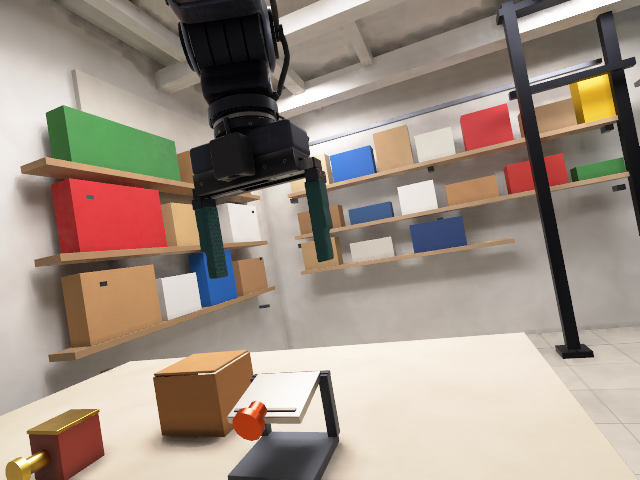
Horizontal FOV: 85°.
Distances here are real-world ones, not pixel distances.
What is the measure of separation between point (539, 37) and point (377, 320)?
10.841ft

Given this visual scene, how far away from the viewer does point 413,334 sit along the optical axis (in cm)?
387.7

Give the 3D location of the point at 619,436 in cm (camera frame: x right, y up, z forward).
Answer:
(151.0, -99.1, 176.0)

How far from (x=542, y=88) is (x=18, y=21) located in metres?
3.740

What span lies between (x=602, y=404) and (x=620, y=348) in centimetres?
103.9

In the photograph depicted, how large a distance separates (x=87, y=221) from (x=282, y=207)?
257.3cm

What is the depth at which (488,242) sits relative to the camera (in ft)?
10.703

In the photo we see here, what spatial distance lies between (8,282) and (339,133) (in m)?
3.086

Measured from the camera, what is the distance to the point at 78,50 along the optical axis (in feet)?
7.686

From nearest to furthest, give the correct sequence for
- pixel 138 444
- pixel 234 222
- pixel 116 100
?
pixel 138 444 < pixel 116 100 < pixel 234 222

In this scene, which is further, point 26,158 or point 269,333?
point 269,333

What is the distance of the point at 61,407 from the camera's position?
3.847 ft

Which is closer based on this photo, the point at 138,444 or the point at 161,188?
the point at 138,444

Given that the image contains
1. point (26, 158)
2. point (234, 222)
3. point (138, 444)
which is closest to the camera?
point (138, 444)

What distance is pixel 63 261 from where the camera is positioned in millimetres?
1783

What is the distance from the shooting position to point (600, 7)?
110.45 inches

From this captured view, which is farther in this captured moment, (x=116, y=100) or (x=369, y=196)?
(x=369, y=196)

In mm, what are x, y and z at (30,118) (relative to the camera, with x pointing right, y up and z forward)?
(-1643, 690, 1982)

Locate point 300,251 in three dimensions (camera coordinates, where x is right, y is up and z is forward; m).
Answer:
(-0.240, -0.142, 4.302)

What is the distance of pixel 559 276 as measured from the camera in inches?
111.16

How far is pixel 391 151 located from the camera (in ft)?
11.665

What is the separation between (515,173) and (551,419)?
3.050m

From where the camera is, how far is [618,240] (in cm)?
323.3
